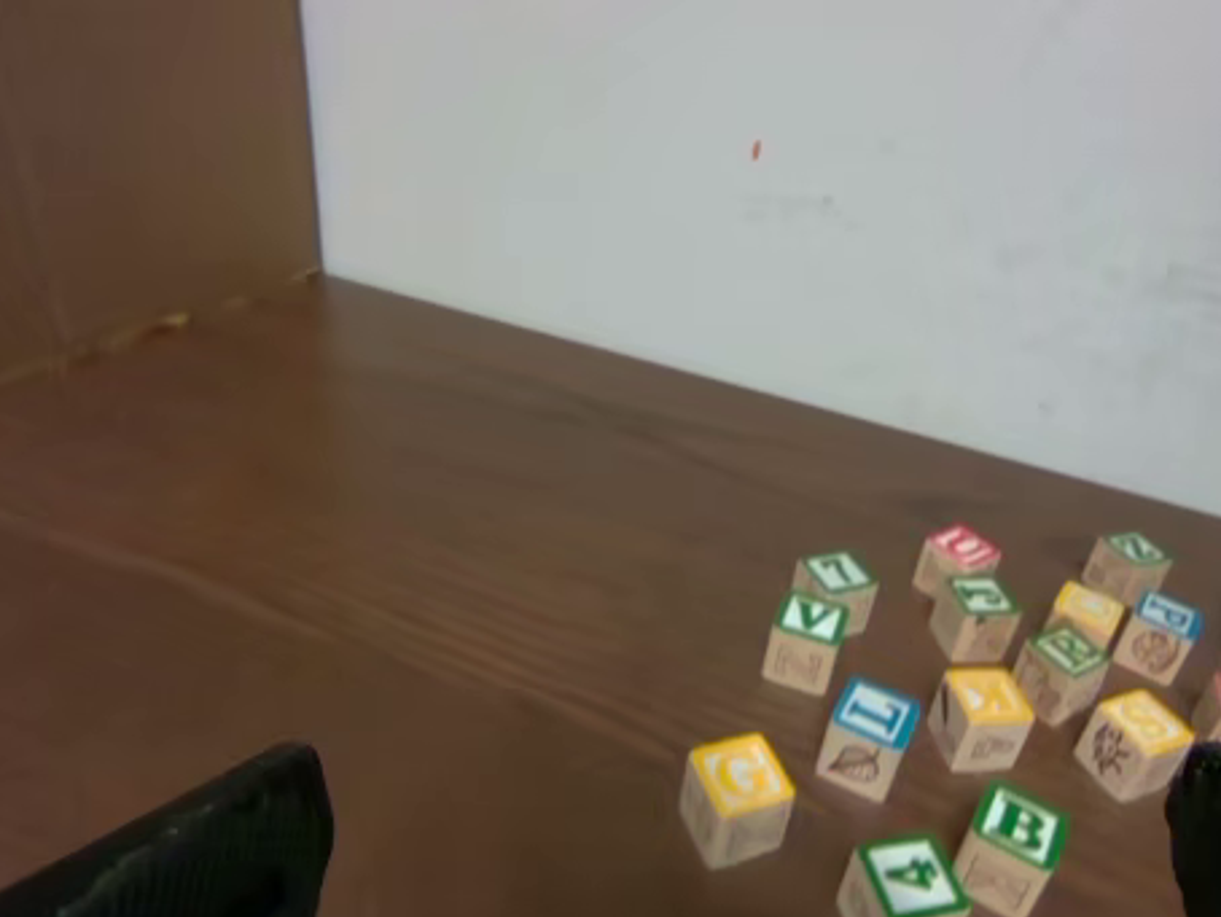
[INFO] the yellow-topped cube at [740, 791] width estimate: 4.0 cm
